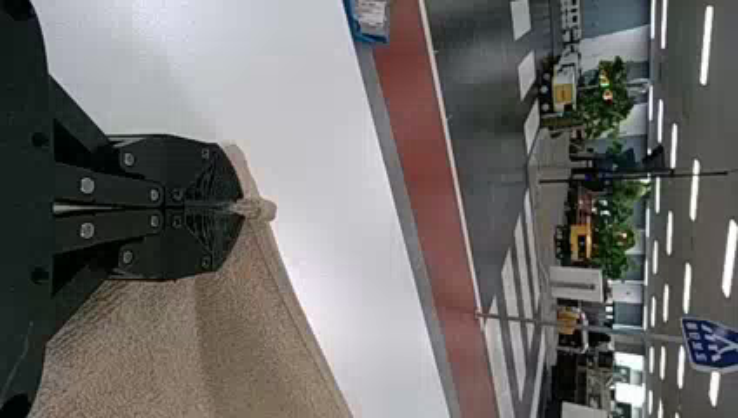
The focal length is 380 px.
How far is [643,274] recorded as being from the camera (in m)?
11.722

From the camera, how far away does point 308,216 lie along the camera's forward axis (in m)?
0.338

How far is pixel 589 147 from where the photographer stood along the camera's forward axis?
9079 mm

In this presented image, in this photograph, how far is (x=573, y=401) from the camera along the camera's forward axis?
8129mm

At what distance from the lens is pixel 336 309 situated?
36.8 centimetres

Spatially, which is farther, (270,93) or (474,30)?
(474,30)

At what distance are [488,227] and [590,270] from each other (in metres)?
3.944

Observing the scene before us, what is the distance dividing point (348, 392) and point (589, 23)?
49.994 feet

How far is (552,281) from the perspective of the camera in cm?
702.8

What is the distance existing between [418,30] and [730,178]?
18.615ft

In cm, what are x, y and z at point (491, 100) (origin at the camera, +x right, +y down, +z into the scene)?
(141.9, -124.3, 435.6)

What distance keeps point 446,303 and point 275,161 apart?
109.57 inches

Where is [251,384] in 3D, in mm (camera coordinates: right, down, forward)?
(-91, 136, 289)

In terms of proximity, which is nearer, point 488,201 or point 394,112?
point 394,112

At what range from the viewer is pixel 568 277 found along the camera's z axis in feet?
22.682

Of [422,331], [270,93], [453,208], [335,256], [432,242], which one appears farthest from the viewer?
[453,208]

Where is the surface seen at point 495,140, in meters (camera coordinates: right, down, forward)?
(1.496, -0.799, 4.470)

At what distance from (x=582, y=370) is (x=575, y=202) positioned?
5055mm

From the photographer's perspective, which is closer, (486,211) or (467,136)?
(467,136)

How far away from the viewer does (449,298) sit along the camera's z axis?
2.949 meters

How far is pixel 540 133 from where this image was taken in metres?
7.716

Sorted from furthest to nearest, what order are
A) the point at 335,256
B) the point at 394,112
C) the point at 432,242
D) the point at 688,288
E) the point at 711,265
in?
1. the point at 688,288
2. the point at 711,265
3. the point at 432,242
4. the point at 394,112
5. the point at 335,256

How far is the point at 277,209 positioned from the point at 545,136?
28.442ft
